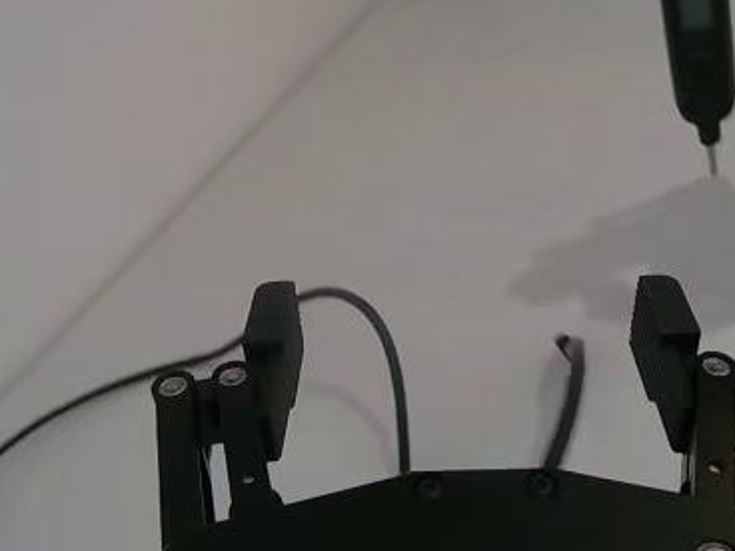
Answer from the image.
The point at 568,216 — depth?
around 0.44 m
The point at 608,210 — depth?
around 0.43 m
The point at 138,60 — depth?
around 0.57 m
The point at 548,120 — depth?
around 0.53 m
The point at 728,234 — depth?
around 0.38 m
